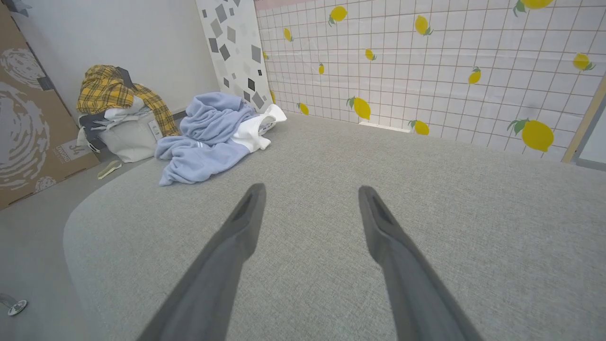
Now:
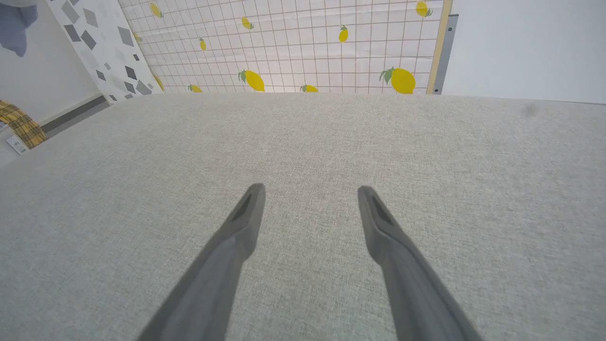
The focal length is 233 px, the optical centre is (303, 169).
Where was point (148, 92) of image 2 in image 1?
[261, 103]
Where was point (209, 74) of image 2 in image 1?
[319, 95]
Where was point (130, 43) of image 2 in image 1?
[258, 60]
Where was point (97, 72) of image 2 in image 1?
[224, 79]
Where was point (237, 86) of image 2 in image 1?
[343, 110]
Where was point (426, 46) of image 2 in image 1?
[578, 102]
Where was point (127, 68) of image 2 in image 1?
[249, 80]
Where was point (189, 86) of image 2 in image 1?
[298, 104]
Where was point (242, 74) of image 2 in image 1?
[351, 100]
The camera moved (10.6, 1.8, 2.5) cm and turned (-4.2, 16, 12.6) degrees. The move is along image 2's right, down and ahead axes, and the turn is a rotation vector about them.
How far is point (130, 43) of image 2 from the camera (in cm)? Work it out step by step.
Same point in image 1: (258, 60)
Lens distortion: too large to triangulate
Depth ≈ 104.8 cm
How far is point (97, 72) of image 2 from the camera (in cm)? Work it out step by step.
Same point in image 1: (224, 79)
Lens distortion: too large to triangulate
Depth ≈ 125.4 cm
